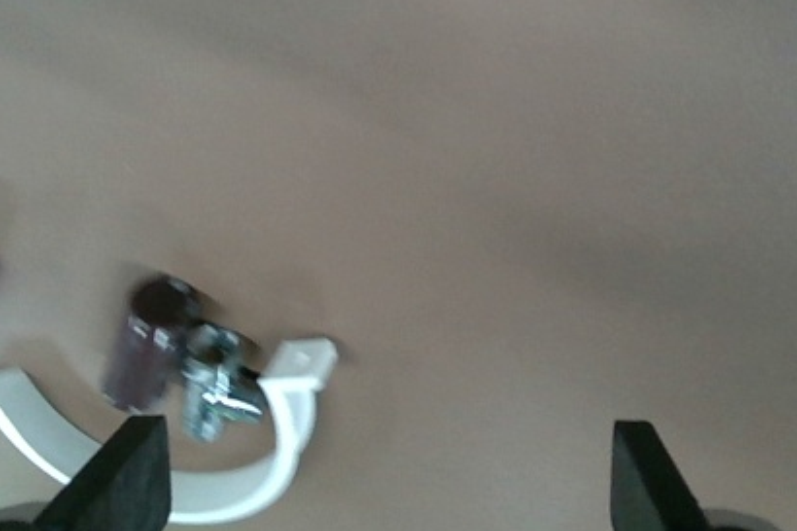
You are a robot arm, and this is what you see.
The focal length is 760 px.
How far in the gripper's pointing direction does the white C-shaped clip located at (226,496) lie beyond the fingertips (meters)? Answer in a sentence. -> Looking down the gripper's axis, the fingertips are behind the white C-shaped clip located at (226,496) by 0.198m.
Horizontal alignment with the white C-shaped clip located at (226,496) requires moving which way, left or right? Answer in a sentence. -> Measured against the claw, the white C-shaped clip located at (226,496) lies left.
